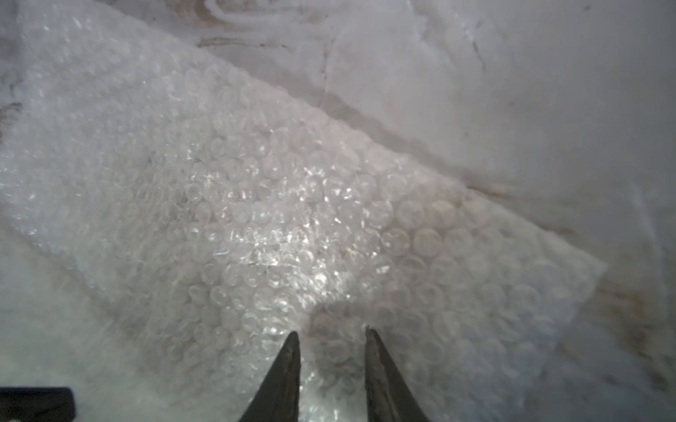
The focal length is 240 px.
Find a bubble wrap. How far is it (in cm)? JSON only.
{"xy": [238, 223], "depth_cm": 11.5}
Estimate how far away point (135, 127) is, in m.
0.134
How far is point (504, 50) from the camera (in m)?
0.092
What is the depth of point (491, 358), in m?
0.087
